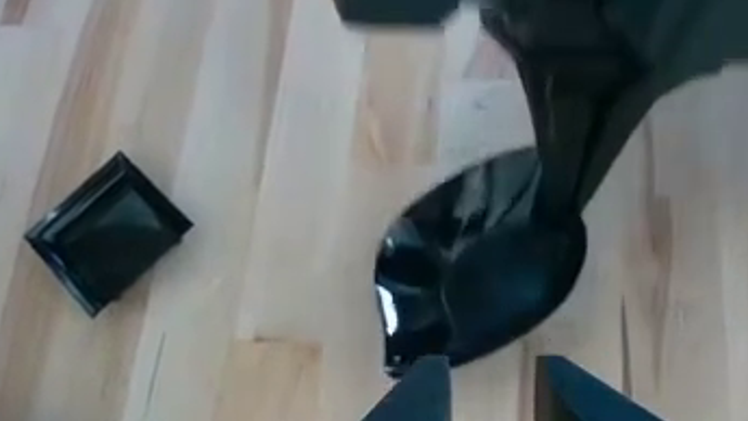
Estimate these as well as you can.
Q1. How far sideways must you move the gripper to be aligned with the glossy black square mini plate at [105, 235] (mm)? A rough figure will do.
A1. Taken left-right from the claw, the glossy black square mini plate at [105, 235] is located 174 mm to the left.

Q2. How far in front of the tool tip does the glossy black square mini plate at [105, 235] sit along the gripper's pointing direction, ignoring sideways offset (mm)? A rough figure will do.
A2. The forward offset of the glossy black square mini plate at [105, 235] from the gripper's fingertips along the tool axis is 229 mm.

